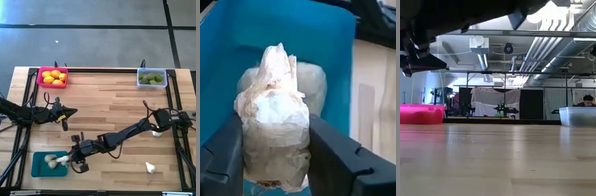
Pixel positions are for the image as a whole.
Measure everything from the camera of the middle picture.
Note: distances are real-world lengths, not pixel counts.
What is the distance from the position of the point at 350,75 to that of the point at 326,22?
3.39 inches

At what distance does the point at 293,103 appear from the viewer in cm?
10.0

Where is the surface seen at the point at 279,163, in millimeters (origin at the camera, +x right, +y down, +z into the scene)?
(-7, 23, 92)

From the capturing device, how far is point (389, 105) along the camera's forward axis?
279 millimetres

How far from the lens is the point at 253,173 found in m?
0.09

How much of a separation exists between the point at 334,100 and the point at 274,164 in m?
0.13

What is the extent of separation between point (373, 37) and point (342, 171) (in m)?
0.30

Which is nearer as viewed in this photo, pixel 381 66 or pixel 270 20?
pixel 270 20

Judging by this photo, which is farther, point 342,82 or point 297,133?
point 342,82

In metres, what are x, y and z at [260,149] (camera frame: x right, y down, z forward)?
(-0.013, 0.018, 0.090)

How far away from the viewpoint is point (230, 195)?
0.186ft

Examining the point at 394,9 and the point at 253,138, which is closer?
the point at 253,138

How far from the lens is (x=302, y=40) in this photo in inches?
10.84

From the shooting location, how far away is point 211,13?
0.698ft

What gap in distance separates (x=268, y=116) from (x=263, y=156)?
1.4 centimetres

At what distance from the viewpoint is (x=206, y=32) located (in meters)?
0.21

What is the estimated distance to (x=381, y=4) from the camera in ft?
1.05
